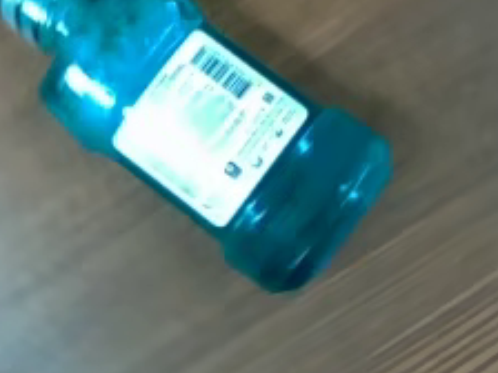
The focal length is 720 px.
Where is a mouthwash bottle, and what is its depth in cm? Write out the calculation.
Position in the image: (261, 158)
Opposite edges: (127, 166), (223, 35)
Size in pixels = sqrt((223 - 127)**2 + (166 - 35)**2) = 162 px
Physical size ~ 6.4 cm
Depth = focal length * physical size / size in pixels = 720 * 6.4 / 162 = 28.4 cm
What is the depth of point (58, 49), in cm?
29.3
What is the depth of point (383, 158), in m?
0.283
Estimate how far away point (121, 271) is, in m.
0.320
